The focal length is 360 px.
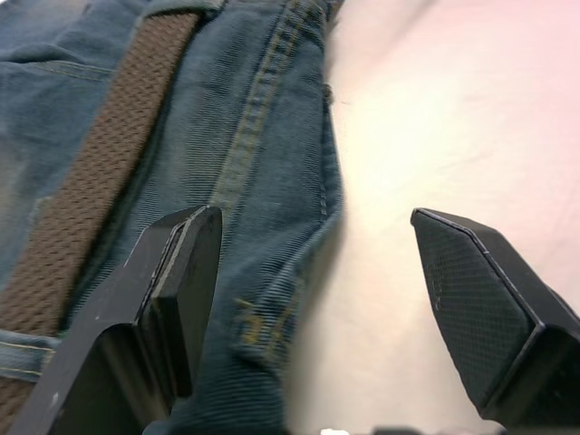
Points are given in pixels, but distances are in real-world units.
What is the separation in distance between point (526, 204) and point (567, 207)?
13 millimetres

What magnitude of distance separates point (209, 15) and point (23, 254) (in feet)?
0.462

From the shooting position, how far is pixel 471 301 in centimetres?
6.6

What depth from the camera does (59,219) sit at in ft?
0.446

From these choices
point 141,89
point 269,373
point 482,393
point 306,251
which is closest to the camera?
point 482,393

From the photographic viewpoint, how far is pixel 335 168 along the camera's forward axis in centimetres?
14.9

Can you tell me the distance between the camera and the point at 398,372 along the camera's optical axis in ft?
0.355

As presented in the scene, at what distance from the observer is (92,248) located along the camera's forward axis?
0.423ft

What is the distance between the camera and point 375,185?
0.498ft

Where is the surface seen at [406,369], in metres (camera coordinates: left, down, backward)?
(-0.036, 0.046, -0.108)

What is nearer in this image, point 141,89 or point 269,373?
point 269,373

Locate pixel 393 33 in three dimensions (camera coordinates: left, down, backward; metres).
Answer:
(-0.058, -0.100, -0.195)

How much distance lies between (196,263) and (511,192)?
12.2 cm

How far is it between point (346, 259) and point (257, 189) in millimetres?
43

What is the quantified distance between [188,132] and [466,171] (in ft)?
0.382

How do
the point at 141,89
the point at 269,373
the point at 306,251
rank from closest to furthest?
the point at 269,373
the point at 306,251
the point at 141,89

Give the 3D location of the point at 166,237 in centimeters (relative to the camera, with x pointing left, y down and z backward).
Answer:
(2.2, 0.4, -6.5)

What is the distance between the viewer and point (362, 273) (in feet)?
0.429

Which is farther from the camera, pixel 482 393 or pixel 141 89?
pixel 141 89

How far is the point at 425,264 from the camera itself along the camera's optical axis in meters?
0.087

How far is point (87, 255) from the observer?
126 millimetres

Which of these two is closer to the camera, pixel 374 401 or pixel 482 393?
pixel 482 393
